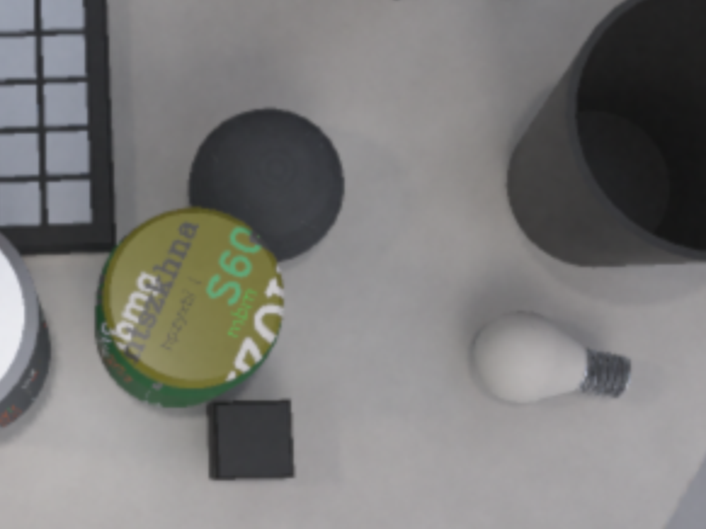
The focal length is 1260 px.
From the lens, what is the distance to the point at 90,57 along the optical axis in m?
0.479

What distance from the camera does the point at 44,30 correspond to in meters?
0.476

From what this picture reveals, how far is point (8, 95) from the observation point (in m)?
0.468

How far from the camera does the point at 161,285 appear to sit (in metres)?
0.382

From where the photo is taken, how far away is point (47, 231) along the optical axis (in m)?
0.466

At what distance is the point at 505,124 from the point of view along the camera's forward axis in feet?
1.714
